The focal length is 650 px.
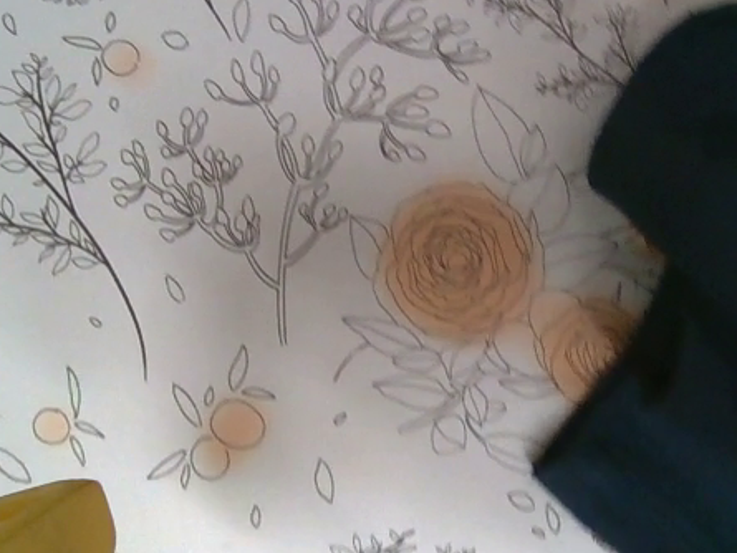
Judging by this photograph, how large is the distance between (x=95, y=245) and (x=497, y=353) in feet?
0.328

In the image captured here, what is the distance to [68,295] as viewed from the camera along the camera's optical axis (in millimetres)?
157

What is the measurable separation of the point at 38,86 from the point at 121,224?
0.040 m

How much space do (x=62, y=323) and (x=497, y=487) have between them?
4.33 inches

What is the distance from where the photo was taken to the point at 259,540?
15.2 centimetres

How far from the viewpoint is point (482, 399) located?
155 millimetres

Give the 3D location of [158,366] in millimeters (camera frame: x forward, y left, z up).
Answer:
(156, 49, -21)

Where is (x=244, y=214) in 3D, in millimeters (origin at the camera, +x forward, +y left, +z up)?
(159, 30, 15)

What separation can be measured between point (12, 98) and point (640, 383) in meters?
0.168

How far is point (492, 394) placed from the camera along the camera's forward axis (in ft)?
0.509

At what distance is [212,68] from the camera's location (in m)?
0.162

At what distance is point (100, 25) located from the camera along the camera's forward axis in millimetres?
163

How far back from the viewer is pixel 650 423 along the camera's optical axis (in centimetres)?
15.0

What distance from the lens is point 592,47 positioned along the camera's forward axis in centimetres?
16.3

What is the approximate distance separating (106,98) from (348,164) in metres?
0.061

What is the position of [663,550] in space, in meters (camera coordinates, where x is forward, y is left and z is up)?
(0.149, -0.071, -0.066)

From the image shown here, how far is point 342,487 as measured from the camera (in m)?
0.153

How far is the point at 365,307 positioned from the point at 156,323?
49mm
